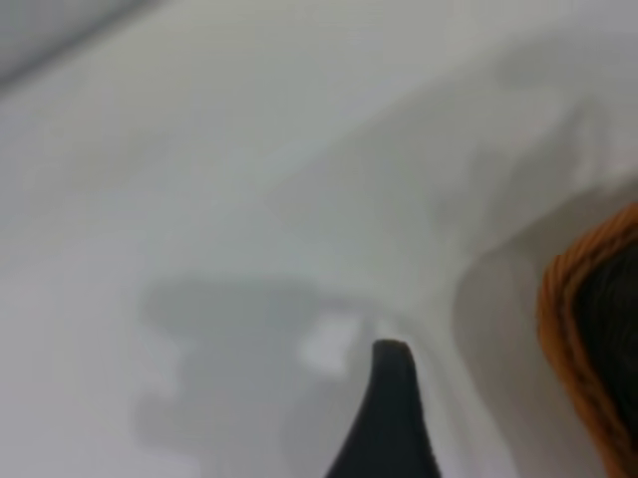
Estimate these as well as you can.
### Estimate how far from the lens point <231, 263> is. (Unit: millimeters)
374 millimeters

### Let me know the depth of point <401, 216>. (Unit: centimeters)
38.4 centimeters

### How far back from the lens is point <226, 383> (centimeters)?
36.3 centimeters

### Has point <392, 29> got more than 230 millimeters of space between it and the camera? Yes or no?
Yes

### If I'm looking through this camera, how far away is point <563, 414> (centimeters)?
37.3 centimeters

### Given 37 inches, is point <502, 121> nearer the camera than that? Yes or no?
Yes

